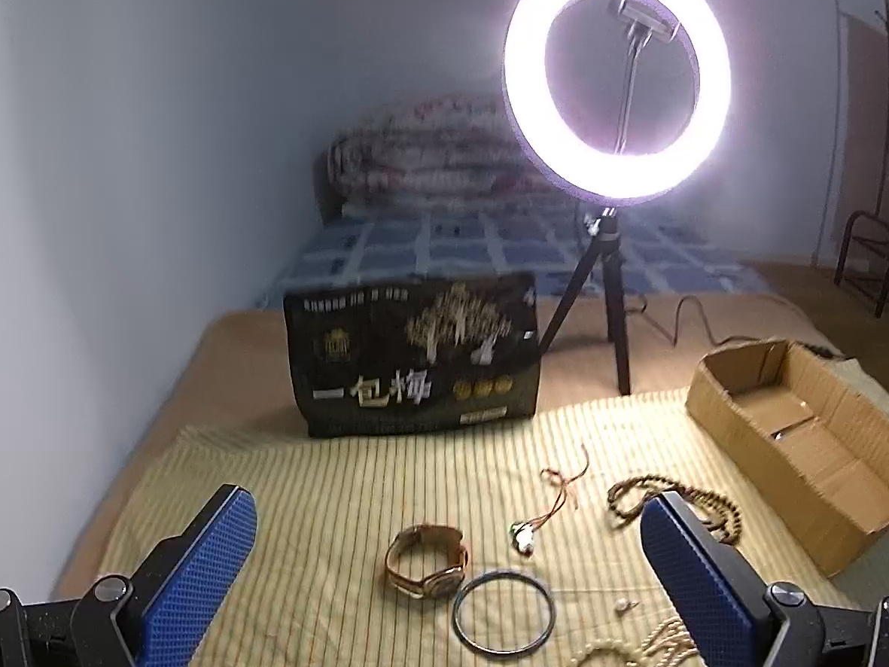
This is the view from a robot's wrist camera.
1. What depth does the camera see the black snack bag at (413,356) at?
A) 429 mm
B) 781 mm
A)
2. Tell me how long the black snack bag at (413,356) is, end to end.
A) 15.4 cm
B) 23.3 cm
B)
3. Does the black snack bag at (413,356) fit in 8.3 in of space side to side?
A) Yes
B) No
A)
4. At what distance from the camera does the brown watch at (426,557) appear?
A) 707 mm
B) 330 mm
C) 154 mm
B)
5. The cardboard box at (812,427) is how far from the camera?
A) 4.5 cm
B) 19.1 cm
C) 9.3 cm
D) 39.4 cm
D)
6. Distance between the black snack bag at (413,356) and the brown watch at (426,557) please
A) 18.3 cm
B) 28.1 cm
A)
